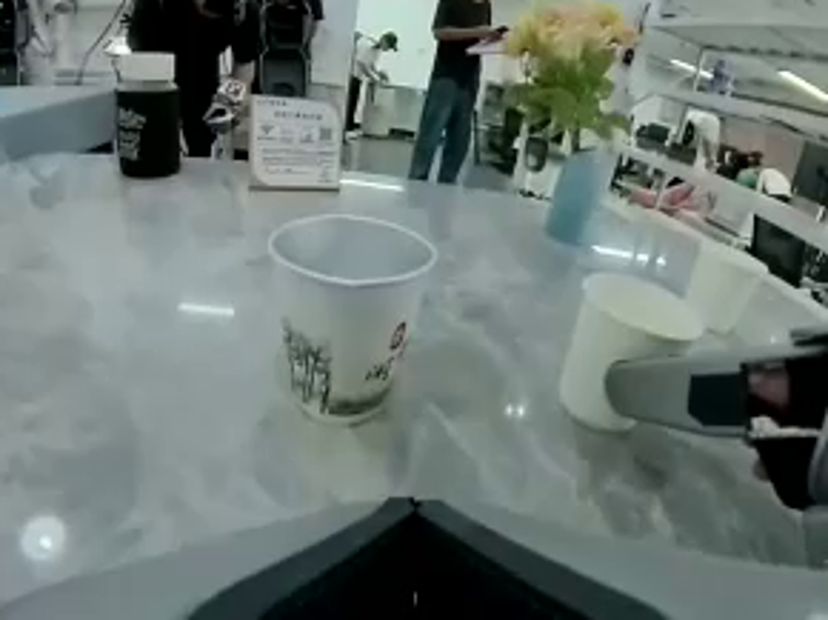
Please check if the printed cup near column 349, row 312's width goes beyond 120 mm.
no
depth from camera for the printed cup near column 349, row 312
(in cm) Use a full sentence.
The estimated depth of the printed cup near column 349, row 312 from the camera is 17.1 cm.
